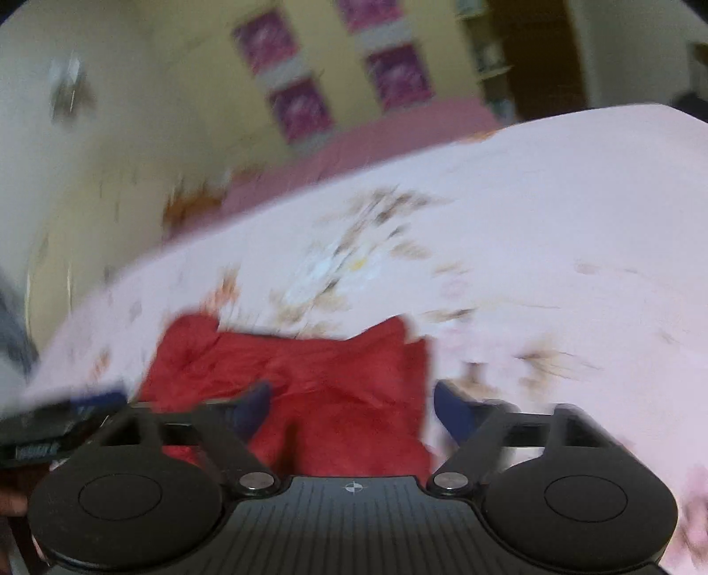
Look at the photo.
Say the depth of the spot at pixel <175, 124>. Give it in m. It's about 1.711 m away.
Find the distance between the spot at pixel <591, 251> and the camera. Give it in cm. 24.0 cm, roughly.
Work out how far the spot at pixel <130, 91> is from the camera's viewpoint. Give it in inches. The depth is 52.8 in.
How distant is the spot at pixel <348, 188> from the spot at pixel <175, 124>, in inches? The distance is about 76.5 in.
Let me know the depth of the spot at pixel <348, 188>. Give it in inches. The spot at pixel <348, 188> sits about 20.7 in away.
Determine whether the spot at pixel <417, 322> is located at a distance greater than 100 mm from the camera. Yes
